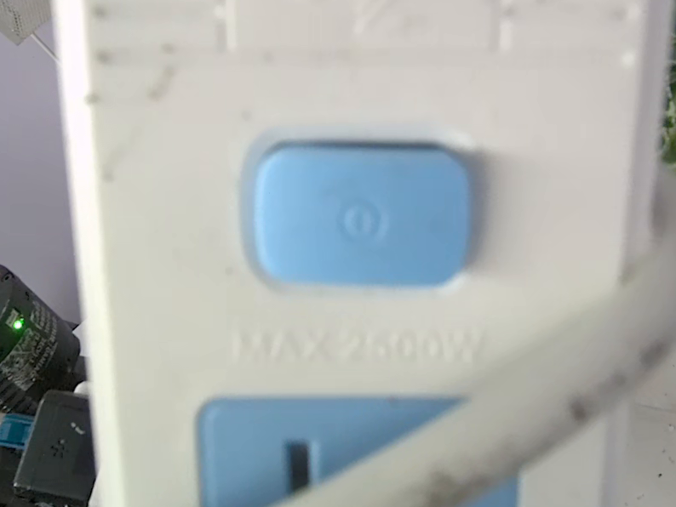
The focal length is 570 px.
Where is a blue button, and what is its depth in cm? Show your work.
Position in the image: (359, 217)
Opposite edges: (252, 213), (471, 216)
Span in the image = √((471 - 252)² + (216 - 213)²) = 219 px
Real span ≈ 2.1 cm
Depth = focal length × real span / span in the image = 570 × 2.1 / 219 = 5.5 cm
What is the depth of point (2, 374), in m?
0.258
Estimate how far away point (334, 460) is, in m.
0.060
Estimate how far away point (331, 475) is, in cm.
6.1
